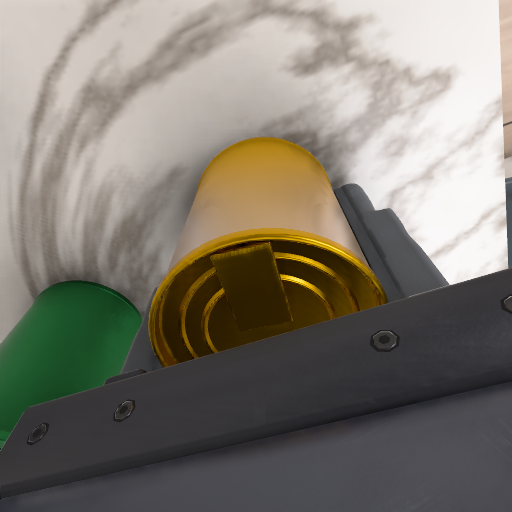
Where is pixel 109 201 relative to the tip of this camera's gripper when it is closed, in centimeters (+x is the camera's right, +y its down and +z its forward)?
(-7.3, -1.5, 0.7)

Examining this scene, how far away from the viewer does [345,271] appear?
8.4 centimetres

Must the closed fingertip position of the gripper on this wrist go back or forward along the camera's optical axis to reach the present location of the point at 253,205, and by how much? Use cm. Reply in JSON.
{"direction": "back", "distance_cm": 6.6}

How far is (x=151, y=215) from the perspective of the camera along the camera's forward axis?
0.545ft

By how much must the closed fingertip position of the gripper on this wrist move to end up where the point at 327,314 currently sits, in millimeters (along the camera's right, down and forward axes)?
(12, 25, -64)

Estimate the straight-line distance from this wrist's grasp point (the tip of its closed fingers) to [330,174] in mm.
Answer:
37

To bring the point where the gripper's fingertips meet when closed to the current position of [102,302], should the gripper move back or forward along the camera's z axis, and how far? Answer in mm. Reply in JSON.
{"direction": "forward", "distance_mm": 23}

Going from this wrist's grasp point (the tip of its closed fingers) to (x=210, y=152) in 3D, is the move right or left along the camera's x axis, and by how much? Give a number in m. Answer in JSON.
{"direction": "left", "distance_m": 0.026}

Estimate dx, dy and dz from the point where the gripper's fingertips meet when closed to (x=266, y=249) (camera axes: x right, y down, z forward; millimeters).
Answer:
(-4, 8, -77)

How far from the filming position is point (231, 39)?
129 millimetres

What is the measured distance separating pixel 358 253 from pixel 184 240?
1.77 inches

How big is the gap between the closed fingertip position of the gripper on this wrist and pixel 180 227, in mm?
45

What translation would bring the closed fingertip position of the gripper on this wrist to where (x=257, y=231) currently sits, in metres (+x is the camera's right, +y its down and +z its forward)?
(-0.006, 0.005, -0.079)

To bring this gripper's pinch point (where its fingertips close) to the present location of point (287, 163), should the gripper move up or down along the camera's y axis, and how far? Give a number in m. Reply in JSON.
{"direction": "up", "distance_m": 0.022}

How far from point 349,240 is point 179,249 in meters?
0.04

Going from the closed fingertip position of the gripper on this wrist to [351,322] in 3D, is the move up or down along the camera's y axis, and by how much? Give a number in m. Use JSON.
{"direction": "down", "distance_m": 0.022}

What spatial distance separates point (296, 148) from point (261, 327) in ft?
0.27

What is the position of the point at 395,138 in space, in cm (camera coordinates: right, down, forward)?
(5.8, -4.9, 14.8)

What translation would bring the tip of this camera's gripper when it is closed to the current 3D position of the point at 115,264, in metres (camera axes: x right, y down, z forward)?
(-0.078, 0.014, 0.025)

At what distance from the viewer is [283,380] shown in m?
0.06
